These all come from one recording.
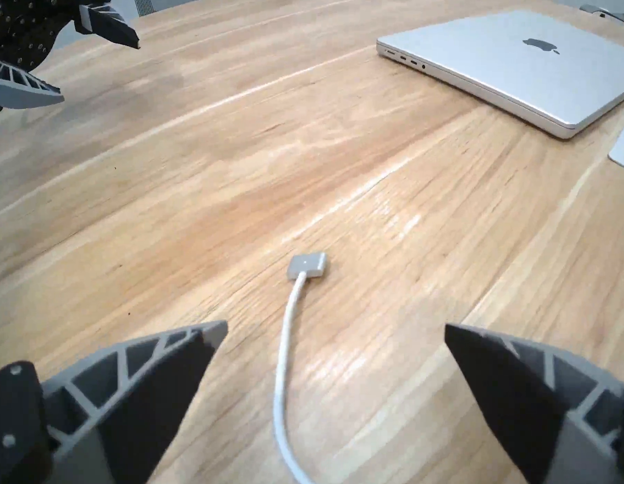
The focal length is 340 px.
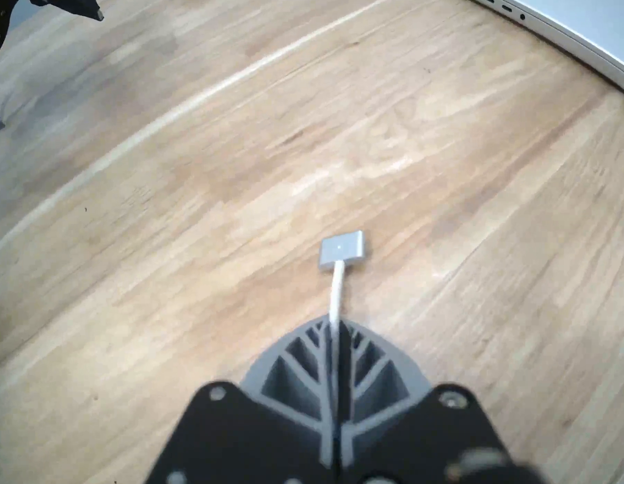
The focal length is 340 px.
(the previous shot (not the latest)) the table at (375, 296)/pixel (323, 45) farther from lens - pixel (323, 45)
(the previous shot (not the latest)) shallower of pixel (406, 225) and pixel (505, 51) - pixel (406, 225)
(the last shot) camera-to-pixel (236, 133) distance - 17.9 cm
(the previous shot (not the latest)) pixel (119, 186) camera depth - 22.4 cm
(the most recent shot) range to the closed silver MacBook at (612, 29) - 15.0 cm
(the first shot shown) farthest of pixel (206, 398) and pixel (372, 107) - pixel (372, 107)
